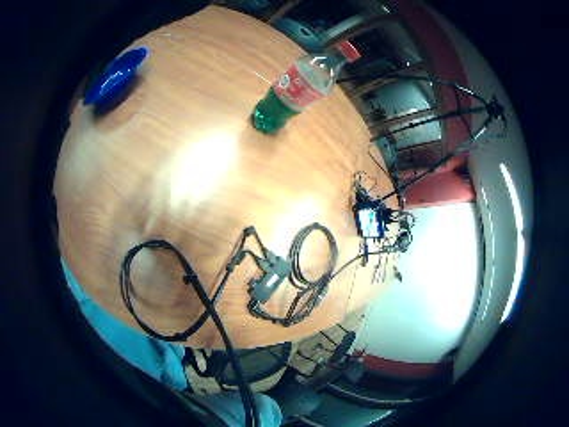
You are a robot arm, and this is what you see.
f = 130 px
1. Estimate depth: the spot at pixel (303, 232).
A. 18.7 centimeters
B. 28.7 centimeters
B
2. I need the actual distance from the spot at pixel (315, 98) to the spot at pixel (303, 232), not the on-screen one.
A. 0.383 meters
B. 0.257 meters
B
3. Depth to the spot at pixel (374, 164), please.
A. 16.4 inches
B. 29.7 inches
B
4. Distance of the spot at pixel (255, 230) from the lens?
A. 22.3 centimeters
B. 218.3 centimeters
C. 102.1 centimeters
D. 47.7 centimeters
A
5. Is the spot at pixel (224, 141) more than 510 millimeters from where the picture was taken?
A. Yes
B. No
B
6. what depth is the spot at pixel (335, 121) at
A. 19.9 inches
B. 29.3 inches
A
